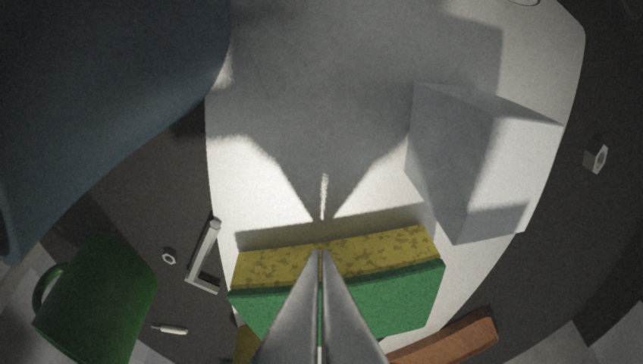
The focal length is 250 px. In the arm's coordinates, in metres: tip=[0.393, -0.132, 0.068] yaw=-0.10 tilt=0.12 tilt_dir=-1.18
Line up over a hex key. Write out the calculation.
Hex key: pixel (201, 257)
Going straight down, the gripper lands at: (319, 230)
Error right in the image: about -0.072 m
Error up in the image: about -0.017 m
Image right, in the arm's axes = (cos(yaw), sin(yaw)) = (cos(-0.10), sin(-0.10)) = (0.995, -0.100)
Image up, in the arm's axes = (-sin(yaw), cos(yaw)) = (0.100, 0.995)
Move = error right * image right + error up * image up = -0.072 * (0.995, -0.100) + (-0.017) * (0.100, 0.995) = (-0.073, -0.010) m
Target = tip + move = (0.393, -0.132) + (-0.073, -0.010) = (0.320, -0.142) m
Distance to move = sqrt((-0.073)^2 + (-0.010)^2) = 0.074 m
Lined up before the move (within 0.02 m)? 0.074 >= 0.02, so no
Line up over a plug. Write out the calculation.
Plug: pixel (171, 329)
Going straight down, the gripper lands at: (319, 230)
Error right in the image: about -0.157 m
Error up in the image: about -0.146 m
Image right, in the arm's axes = (cos(yaw), sin(yaw)) = (cos(-0.10), sin(-0.10)) = (0.995, -0.100)
Image up, in the arm's axes = (-sin(yaw), cos(yaw)) = (0.100, 0.995)
Move = error right * image right + error up * image up = -0.157 * (0.995, -0.100) + (-0.146) * (0.100, 0.995) = (-0.171, -0.130) m
Target = tip + move = (0.393, -0.132) + (-0.171, -0.130) = (0.222, -0.262) m
Distance to move = sqrt((-0.171)^2 + (-0.130)^2) = 0.215 m
Lined up before the move (within 0.02 m)? 0.215 >= 0.02, so no
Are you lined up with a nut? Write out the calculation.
Nut: pixel (170, 258)
Going straight down, the gripper lands at: (319, 230)
Error right in the image: about -0.103 m
Error up in the image: about -0.029 m
Image right, in the arm's axes = (cos(yaw), sin(yaw)) = (cos(-0.10), sin(-0.10)) = (0.995, -0.100)
Image up, in the arm's axes = (-sin(yaw), cos(yaw)) = (0.100, 0.995)
Move = error right * image right + error up * image up = -0.103 * (0.995, -0.100) + (-0.029) * (0.100, 0.995) = (-0.105, -0.019) m
Target = tip + move = (0.393, -0.132) + (-0.105, -0.019) = (0.288, -0.151) m
Distance to move = sqrt((-0.105)^2 + (-0.019)^2) = 0.107 m
Lined up (within 0.02 m)? 0.107 >= 0.02, so no
